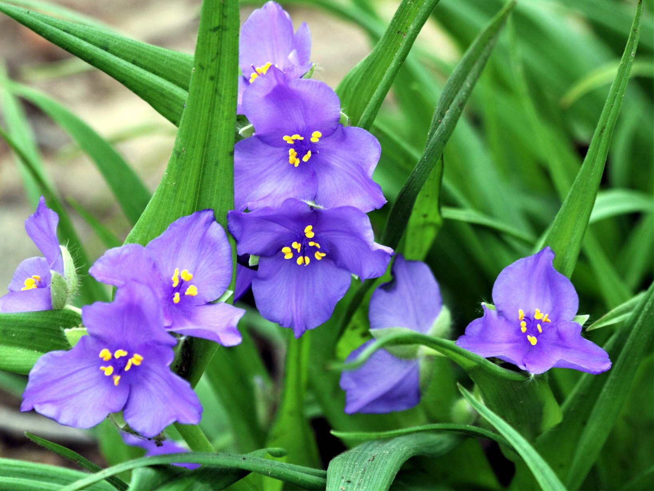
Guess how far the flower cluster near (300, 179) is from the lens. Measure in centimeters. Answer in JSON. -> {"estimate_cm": 24.4}
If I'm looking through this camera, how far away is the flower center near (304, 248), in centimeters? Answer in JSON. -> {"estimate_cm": 25.0}
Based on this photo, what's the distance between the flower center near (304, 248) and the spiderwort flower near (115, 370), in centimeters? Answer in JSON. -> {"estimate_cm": 6.7}
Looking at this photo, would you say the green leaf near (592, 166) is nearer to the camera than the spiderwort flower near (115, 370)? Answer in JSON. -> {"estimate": false}
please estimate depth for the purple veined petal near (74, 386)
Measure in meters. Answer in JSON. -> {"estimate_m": 0.221}
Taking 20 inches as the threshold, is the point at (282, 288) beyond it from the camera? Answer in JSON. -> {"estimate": false}
